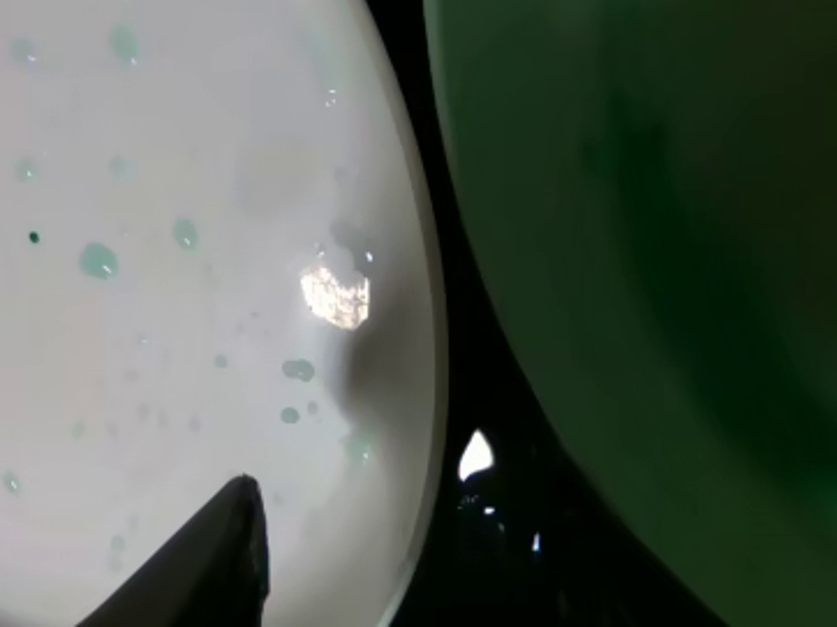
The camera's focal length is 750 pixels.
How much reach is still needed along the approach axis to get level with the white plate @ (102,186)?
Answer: 3 centimeters
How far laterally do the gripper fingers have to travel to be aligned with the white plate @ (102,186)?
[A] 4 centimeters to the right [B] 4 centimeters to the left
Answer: [B]
